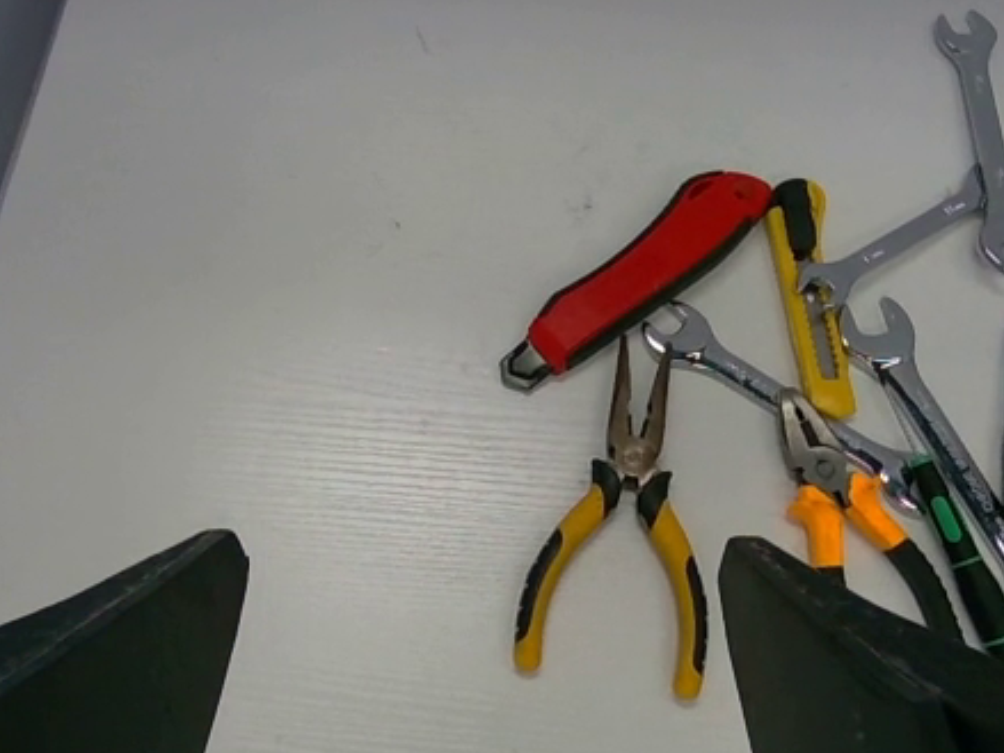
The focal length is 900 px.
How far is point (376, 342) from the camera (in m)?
0.420
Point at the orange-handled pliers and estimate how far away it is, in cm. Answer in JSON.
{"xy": [833, 518], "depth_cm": 39.1}
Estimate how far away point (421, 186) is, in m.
0.447
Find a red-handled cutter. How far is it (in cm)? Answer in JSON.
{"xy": [650, 266], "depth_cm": 41.6}
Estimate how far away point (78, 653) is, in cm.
9.4
